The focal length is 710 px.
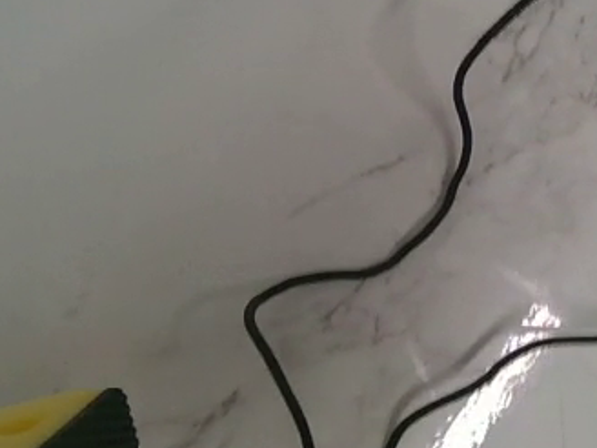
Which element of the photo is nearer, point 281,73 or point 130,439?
point 130,439

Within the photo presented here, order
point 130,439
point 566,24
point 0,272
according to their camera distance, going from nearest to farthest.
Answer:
point 130,439 < point 0,272 < point 566,24

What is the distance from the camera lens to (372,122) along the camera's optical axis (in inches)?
5.41

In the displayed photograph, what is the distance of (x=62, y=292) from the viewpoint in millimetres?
126

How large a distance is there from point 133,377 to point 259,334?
0.02m

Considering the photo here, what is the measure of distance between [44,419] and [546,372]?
0.10 meters

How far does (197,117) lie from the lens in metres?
0.13

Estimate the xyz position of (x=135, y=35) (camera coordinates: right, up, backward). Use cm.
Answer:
(-2.9, 3.4, -13.0)

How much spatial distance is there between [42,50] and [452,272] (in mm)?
85

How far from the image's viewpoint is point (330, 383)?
134 millimetres

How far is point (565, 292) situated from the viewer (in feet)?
0.47

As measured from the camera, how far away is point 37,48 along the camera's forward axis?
12.7cm

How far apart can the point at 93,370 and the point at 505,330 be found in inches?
3.08

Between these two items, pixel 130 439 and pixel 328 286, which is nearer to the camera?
pixel 130 439

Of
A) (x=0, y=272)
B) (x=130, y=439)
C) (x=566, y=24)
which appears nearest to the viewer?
(x=130, y=439)

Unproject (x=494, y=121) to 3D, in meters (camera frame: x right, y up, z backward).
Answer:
(0.040, 0.021, -0.142)

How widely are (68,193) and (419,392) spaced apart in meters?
0.07

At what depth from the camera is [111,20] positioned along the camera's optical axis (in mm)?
129

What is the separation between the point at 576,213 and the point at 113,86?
9.5cm

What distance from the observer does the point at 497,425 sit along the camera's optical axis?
0.461ft

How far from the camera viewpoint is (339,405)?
135 mm

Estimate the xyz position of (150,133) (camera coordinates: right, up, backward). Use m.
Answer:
(-0.026, 0.016, -0.130)

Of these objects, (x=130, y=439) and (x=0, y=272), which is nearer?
(x=130, y=439)
